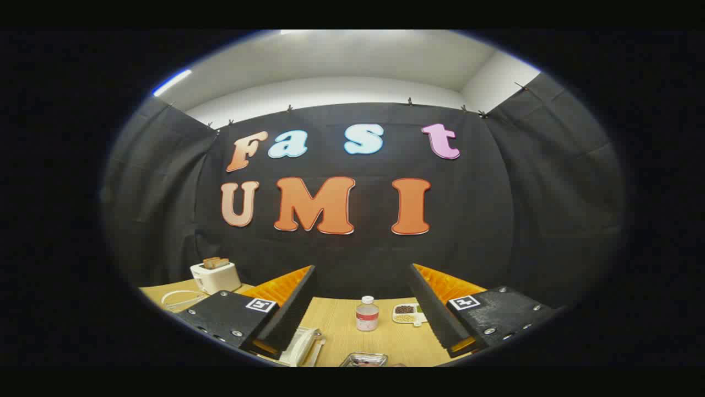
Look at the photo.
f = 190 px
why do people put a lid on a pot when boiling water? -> A lid keeps the heat in, so the water boils sooner.
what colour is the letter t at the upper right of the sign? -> The letter t is a pinkish purple.
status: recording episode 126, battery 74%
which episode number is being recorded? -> It's recording episode 126.
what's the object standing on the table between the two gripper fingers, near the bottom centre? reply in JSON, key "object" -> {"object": "small bottle with a white cap"}
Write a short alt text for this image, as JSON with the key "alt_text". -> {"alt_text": "Fisheye view of a gripper over a wooden table, with colourful letters on a black curtain behind"}
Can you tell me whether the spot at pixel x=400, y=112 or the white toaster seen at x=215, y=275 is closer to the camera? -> The white toaster seen at x=215, y=275
